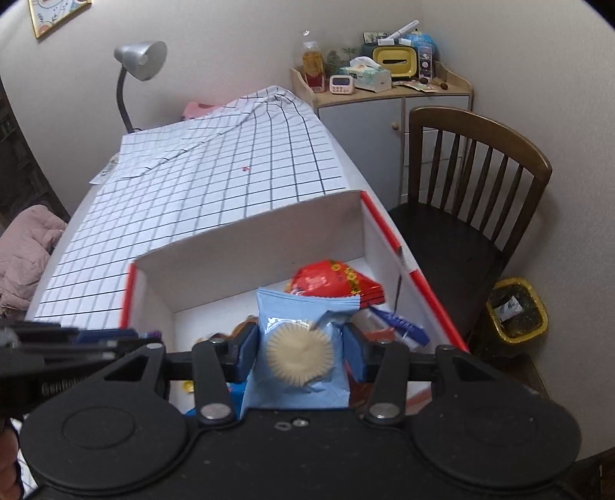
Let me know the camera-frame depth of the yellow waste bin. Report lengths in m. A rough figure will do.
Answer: 0.77 m
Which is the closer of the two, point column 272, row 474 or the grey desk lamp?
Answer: point column 272, row 474
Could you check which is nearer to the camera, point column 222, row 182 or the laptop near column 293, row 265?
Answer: I can't answer that: there isn't a laptop in the photo.
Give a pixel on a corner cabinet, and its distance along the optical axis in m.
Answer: column 384, row 96, 0.77 m
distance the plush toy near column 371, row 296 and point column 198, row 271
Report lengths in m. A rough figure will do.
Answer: I'd need a view that shows the plush toy, and this one doesn't.
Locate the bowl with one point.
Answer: I can't tell, because I don't see any bowl.
